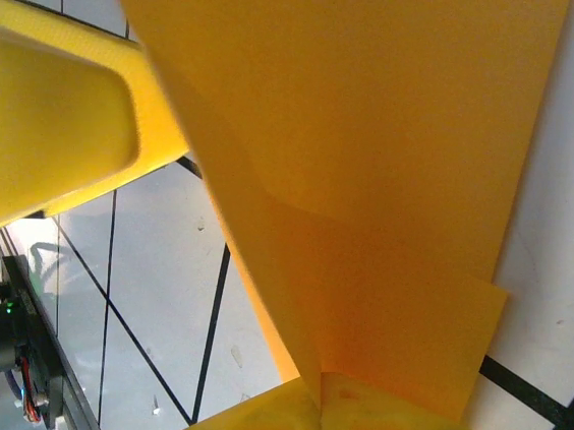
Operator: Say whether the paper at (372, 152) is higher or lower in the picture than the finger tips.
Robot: higher
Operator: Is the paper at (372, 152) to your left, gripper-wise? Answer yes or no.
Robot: no
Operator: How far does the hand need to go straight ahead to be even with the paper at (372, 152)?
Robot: 0.6 in
